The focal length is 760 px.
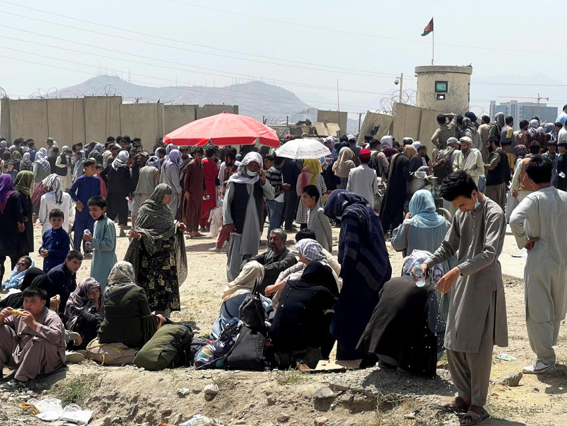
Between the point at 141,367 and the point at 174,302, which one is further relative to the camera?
the point at 174,302

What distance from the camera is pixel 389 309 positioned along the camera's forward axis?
17.0ft

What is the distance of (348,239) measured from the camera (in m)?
5.98

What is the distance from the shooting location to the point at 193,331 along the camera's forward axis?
733 cm

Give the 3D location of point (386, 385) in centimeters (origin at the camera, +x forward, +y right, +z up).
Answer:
(515, 70, -117)

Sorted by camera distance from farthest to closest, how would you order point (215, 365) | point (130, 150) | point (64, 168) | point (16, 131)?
point (16, 131)
point (64, 168)
point (130, 150)
point (215, 365)

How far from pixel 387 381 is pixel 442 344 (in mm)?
551

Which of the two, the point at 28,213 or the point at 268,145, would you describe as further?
the point at 268,145

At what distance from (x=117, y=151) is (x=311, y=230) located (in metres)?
8.17

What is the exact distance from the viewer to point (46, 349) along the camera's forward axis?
253 inches

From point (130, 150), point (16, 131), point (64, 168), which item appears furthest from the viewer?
point (16, 131)

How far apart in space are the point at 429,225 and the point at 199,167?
641 centimetres

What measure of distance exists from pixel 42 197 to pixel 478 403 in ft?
25.2

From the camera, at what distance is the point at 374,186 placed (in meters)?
11.4

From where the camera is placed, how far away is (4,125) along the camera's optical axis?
24.0 m

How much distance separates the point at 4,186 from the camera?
9353 millimetres

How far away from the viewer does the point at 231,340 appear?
6.38m

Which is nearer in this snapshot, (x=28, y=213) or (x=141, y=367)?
(x=141, y=367)

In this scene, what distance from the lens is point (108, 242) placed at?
25.6ft

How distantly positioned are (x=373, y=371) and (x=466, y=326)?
1.13 meters

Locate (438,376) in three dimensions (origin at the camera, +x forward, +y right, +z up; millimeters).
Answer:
(5287, 1079, -1137)

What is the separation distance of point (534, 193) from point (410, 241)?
56.8 inches

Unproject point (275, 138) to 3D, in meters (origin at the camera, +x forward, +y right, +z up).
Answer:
(12.02, -0.12, 1.18)
